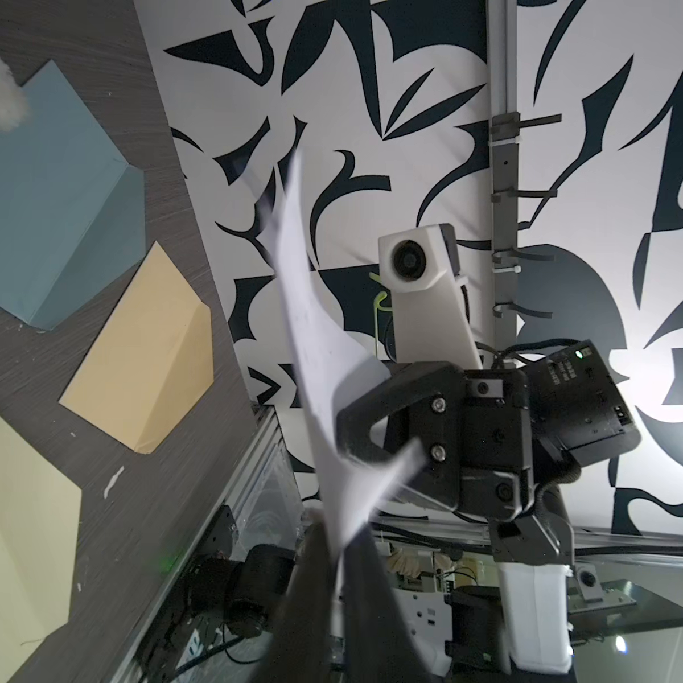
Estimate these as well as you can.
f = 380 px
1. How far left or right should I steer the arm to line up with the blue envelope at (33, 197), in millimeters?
left: 273
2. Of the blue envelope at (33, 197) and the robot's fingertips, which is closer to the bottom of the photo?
the robot's fingertips
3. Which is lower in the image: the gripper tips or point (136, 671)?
point (136, 671)
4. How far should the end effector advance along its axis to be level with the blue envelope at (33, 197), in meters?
0.297
